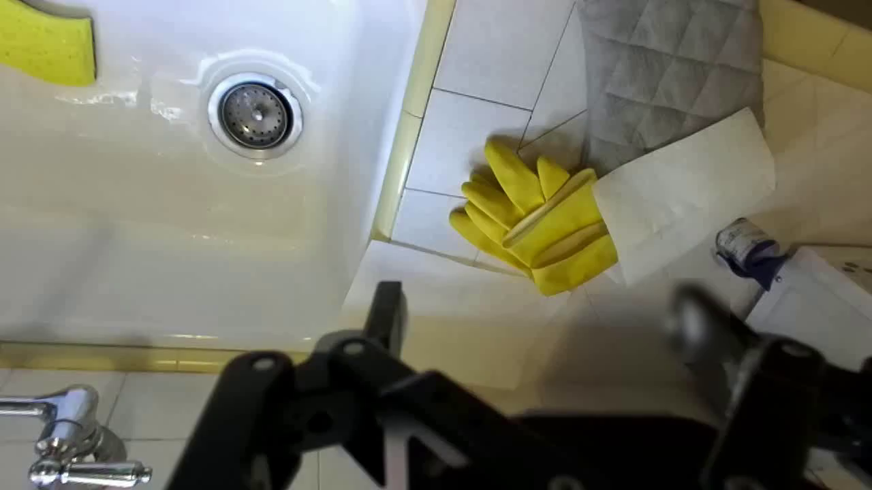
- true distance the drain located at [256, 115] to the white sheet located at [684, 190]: 51 centimeters
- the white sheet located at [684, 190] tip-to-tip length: 19 centimeters
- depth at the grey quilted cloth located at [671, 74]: 48 centimeters
